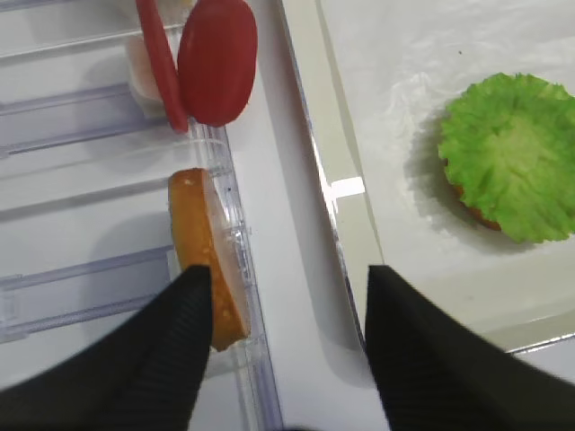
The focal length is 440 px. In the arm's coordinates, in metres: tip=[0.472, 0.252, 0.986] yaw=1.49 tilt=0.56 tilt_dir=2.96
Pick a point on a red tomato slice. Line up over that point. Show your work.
Red tomato slice: pixel (218, 47)
Going straight down, the gripper lands at: (271, 284)
Gap right in the picture ~ -0.033 m
Gap up in the picture ~ 0.137 m
Picture right, in the arm's axes = (cos(yaw), sin(yaw)) = (cos(1.49), sin(1.49)) = (0.081, 0.997)
Picture up, in the arm's axes = (-sin(yaw), cos(yaw)) = (-0.997, 0.081)
Move = gap right * picture right + gap up * picture up = -0.033 * (0.081, 0.997) + 0.137 * (-0.997, 0.081) = (-0.139, -0.022) m
Target = tip + move = (0.472, 0.252) + (-0.139, -0.022) = (0.333, 0.230) m
Distance to move = sqrt((-0.139)**2 + (-0.022)**2) = 0.141 m
Lined up already (within 0.02 m)? 0.141 >= 0.02, so no
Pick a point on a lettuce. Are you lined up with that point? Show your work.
Lettuce: pixel (508, 144)
Going straight down, the gripper lands at: (271, 284)
Gap right in the picture ~ 0.158 m
Gap up in the picture ~ 0.093 m
Picture right, in the arm's axes = (cos(yaw), sin(yaw)) = (cos(1.49), sin(1.49)) = (0.081, 0.997)
Picture up, in the arm's axes = (-sin(yaw), cos(yaw)) = (-0.997, 0.081)
Move = gap right * picture right + gap up * picture up = 0.158 * (0.081, 0.997) + 0.093 * (-0.997, 0.081) = (-0.080, 0.165) m
Target = tip + move = (0.472, 0.252) + (-0.080, 0.165) = (0.392, 0.417) m
Distance to move = sqrt((-0.080)**2 + 0.165**2) = 0.183 m
Lined up (within 0.02 m)? 0.183 >= 0.02, so no
